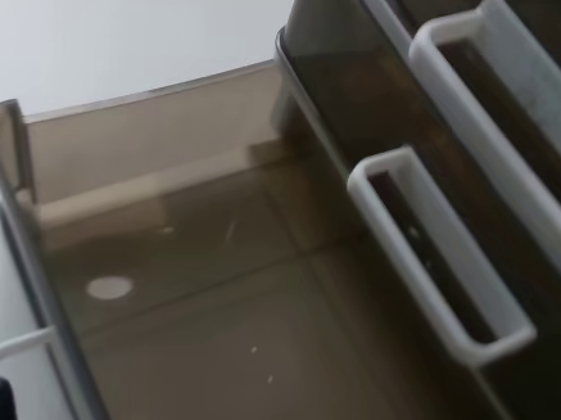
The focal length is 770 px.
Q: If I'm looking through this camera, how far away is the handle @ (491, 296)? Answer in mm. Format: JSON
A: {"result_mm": 323}
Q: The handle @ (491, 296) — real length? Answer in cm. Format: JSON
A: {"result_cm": 10.1}
